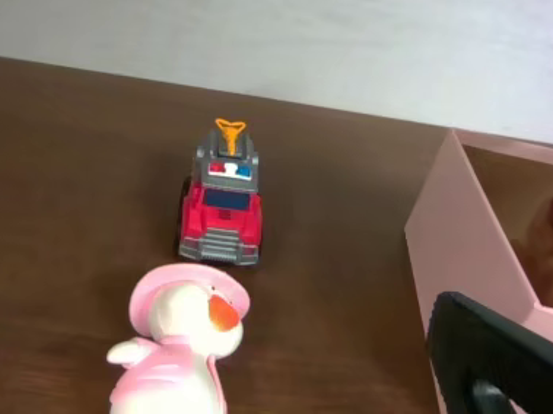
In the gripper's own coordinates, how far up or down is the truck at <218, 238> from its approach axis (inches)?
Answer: 4.8 inches down
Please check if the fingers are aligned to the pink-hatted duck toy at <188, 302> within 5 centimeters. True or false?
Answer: false
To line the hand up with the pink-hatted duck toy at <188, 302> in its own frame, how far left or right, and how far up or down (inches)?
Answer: 0.4 inches left, 4.0 inches down
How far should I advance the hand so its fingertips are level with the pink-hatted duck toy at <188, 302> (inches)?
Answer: roughly 4.3 inches
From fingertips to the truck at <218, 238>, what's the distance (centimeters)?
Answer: roughly 22.6 centimeters
